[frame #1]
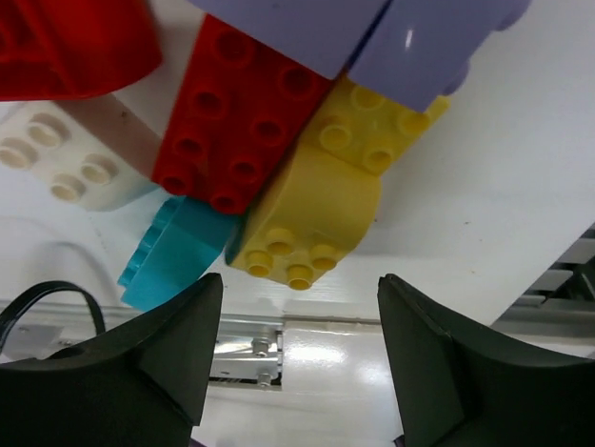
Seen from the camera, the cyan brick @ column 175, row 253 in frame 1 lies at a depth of 12.8 cm.
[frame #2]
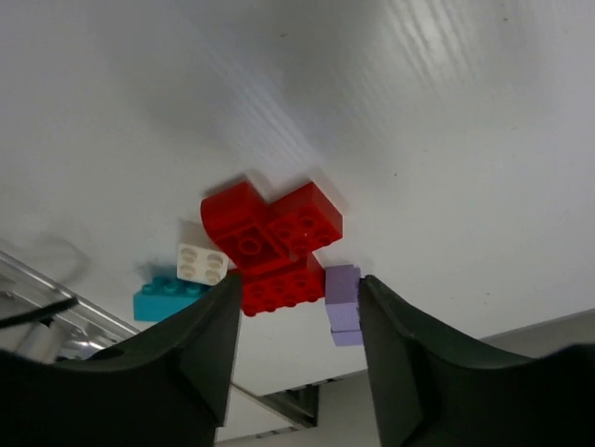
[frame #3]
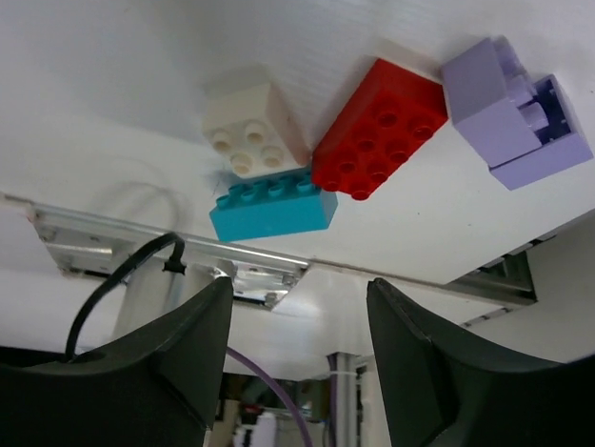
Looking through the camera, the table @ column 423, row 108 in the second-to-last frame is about 17.4 cm away.
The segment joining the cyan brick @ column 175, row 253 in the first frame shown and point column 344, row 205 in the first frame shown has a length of 6.0 cm.
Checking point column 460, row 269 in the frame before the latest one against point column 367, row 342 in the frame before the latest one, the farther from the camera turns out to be point column 460, row 269 in the frame before the latest one.
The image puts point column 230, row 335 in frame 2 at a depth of 13.2 cm.
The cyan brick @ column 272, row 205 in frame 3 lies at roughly 18.9 cm from the camera.
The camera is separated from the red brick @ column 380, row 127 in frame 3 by 14.4 cm.
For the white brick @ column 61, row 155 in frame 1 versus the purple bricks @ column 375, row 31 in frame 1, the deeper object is the white brick.
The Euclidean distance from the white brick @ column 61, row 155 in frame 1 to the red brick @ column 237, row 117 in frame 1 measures 5.8 cm.
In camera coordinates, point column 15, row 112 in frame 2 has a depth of 19.3 cm.
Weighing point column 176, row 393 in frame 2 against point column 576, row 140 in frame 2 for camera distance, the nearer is point column 176, row 393 in frame 2.
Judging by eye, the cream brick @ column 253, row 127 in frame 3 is 15.2 cm from the camera.
